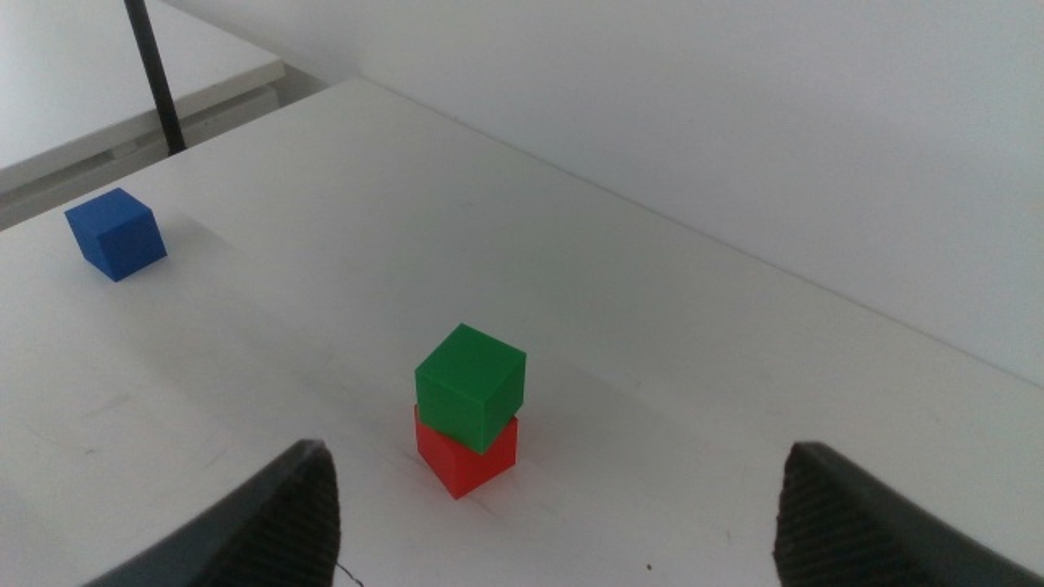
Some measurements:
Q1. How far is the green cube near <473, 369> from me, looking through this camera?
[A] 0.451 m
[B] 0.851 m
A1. A

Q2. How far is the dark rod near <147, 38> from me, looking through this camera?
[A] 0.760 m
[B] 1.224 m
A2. A

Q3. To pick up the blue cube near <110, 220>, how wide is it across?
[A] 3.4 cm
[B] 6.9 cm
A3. B

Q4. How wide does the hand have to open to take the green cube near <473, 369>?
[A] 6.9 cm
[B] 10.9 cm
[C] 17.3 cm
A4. A

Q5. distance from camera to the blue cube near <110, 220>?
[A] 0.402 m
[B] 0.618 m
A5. B

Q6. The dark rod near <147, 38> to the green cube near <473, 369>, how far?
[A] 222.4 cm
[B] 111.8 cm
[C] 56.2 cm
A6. C

